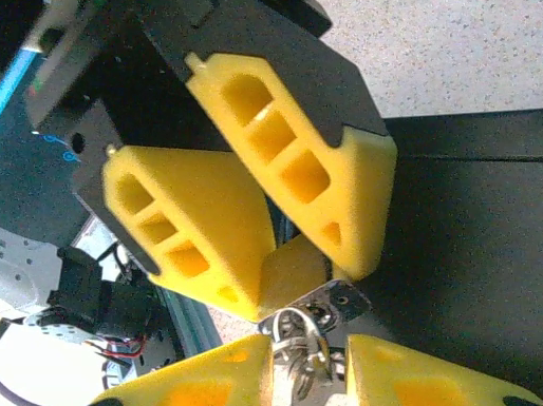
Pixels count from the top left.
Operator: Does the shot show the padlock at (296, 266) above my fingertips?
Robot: yes
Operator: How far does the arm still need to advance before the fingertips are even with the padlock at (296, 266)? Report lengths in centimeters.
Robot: 2.7 cm
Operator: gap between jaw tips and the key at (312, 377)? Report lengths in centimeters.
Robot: 0.8 cm
